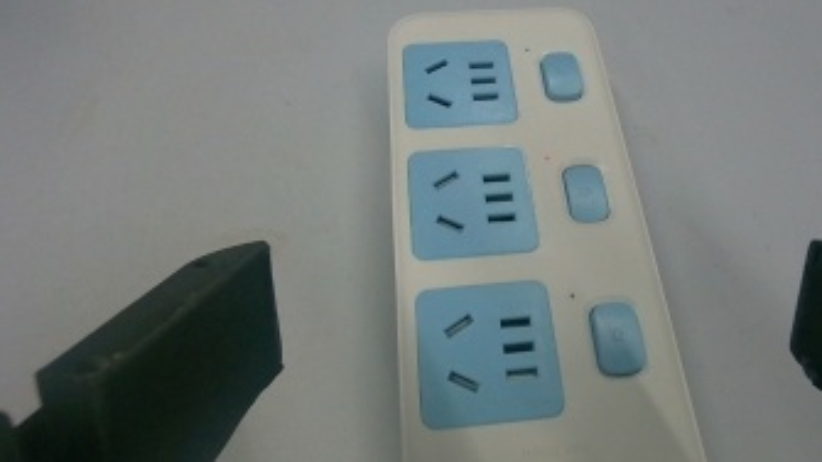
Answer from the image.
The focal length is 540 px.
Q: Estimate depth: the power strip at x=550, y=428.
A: Approximately 0.123 metres.
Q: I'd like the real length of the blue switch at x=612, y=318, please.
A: Around 0.018 metres long.
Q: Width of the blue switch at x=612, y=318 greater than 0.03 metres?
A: Nope
